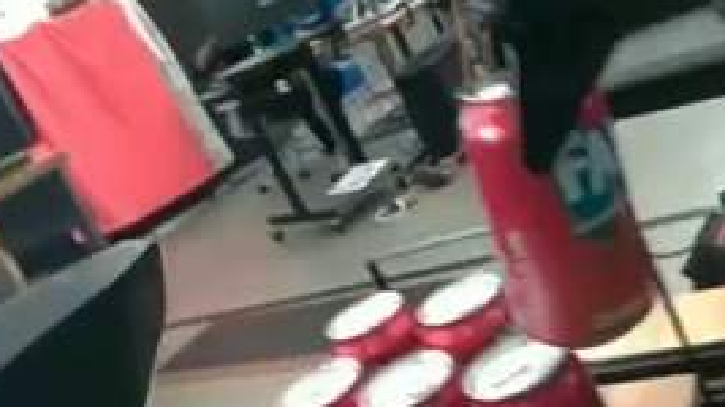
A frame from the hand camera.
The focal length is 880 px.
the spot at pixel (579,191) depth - 37cm
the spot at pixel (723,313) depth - 68cm
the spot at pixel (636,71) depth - 93cm
